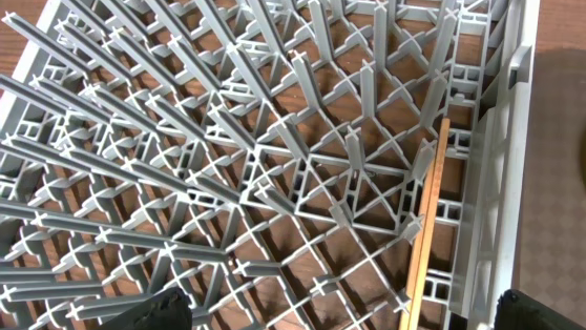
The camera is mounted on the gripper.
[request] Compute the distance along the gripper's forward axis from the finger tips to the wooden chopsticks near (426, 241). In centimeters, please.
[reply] I'd say 16 cm.
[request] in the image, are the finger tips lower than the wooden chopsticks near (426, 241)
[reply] Yes.
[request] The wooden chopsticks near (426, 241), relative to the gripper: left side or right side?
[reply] Right!
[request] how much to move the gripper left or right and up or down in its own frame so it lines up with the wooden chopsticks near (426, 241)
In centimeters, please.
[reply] The gripper should go 7 cm to the right and 9 cm down.
